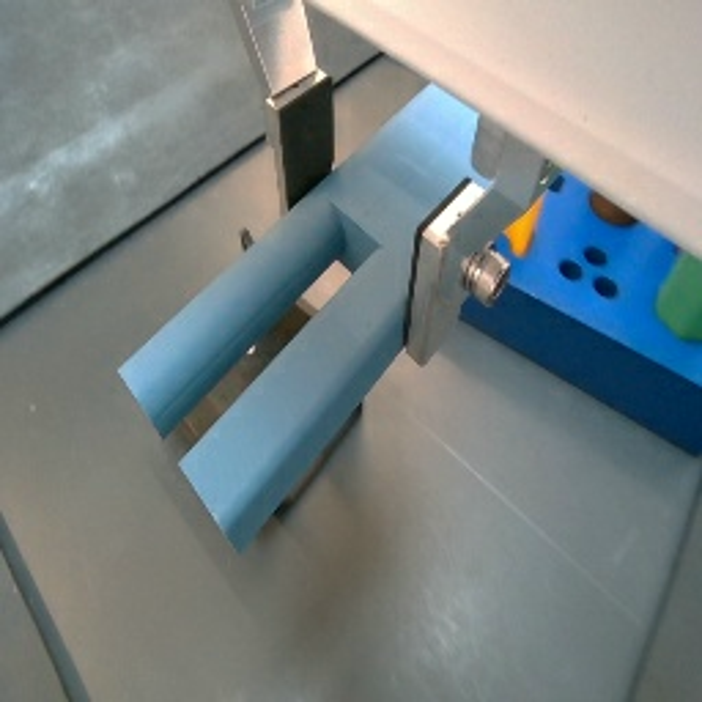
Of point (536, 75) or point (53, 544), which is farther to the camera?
point (53, 544)

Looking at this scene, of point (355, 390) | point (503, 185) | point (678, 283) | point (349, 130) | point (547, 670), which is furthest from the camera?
point (349, 130)

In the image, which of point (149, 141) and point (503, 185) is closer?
point (503, 185)

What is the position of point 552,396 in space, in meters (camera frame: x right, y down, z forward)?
(0.168, 0.027, 0.341)

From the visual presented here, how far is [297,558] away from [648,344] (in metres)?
0.27

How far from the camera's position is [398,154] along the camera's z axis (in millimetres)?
157

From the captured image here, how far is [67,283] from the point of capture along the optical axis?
1.374 feet

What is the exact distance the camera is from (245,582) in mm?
279

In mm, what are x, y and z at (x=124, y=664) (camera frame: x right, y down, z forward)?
(-133, 144, 258)

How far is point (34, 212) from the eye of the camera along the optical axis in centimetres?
40.5

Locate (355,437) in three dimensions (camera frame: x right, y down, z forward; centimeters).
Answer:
(0.9, 5.0, 32.9)

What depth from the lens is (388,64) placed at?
24.34 inches

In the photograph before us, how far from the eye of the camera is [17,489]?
1.034 ft

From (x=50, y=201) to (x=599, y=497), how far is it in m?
0.51

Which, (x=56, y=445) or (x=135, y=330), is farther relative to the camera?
(x=135, y=330)

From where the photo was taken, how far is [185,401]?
128mm

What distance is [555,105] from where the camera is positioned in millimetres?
65

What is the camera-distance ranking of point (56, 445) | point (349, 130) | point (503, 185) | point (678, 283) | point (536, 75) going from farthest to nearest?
1. point (349, 130)
2. point (56, 445)
3. point (678, 283)
4. point (503, 185)
5. point (536, 75)

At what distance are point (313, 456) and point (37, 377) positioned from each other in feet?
1.16

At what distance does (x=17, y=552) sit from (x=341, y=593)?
0.23 m

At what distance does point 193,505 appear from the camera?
12.04 inches

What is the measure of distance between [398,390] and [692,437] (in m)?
0.21

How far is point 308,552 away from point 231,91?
414 mm
